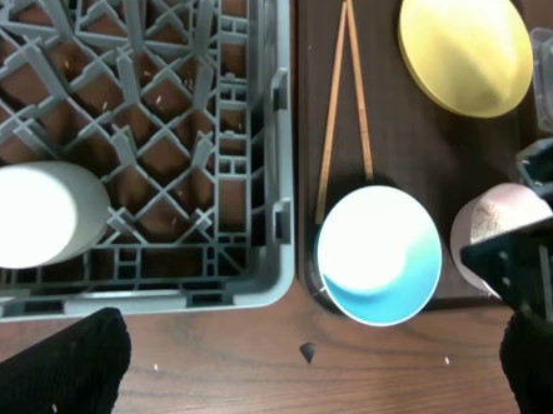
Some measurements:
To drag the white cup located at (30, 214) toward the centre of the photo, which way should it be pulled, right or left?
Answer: right
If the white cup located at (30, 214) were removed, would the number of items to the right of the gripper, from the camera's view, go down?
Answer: no
